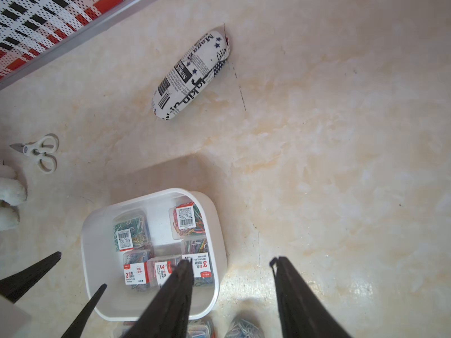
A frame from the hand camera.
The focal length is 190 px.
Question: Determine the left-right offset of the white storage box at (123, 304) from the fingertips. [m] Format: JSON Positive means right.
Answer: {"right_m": -0.187}

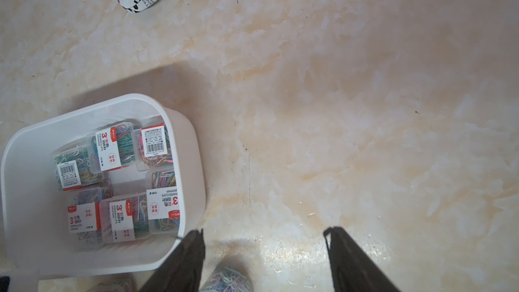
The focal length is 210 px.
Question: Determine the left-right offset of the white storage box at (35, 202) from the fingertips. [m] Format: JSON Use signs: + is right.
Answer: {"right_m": -0.311}

